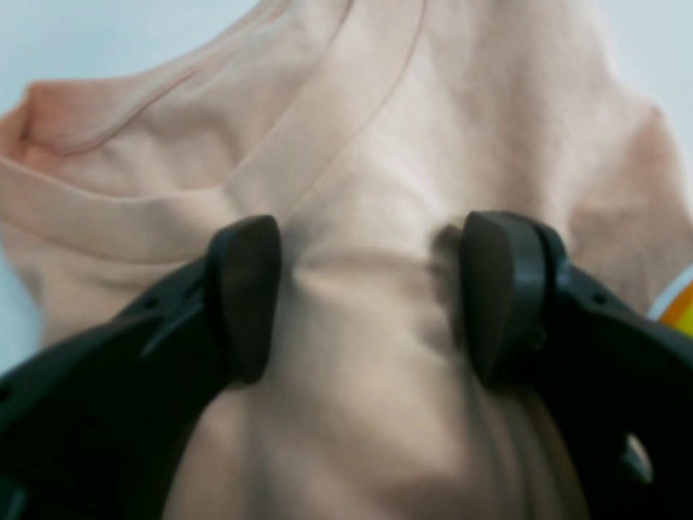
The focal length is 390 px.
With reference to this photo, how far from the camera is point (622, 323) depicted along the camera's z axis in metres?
0.062

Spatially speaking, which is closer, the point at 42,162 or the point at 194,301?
the point at 194,301

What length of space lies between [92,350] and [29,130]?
0.124 metres

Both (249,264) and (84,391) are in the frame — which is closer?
(84,391)

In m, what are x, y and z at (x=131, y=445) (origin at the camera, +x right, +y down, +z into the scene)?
(-0.036, 0.031, 0.069)

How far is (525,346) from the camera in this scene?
7.9 centimetres

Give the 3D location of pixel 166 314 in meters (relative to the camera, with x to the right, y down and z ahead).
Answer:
(-0.034, 0.010, 0.078)

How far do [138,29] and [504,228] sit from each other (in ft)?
0.561

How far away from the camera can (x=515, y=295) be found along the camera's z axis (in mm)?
74

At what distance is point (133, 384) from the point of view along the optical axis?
6.9 cm

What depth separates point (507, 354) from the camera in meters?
0.080

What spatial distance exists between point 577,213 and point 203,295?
0.313 feet

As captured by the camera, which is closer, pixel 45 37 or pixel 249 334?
pixel 249 334

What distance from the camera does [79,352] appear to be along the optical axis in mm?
64

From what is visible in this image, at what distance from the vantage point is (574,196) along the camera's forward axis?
101 millimetres

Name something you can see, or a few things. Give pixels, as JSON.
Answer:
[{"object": "folded T-shirt", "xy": [375, 166]}]

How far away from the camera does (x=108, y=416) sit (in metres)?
0.065

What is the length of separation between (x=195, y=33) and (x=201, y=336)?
0.132 metres
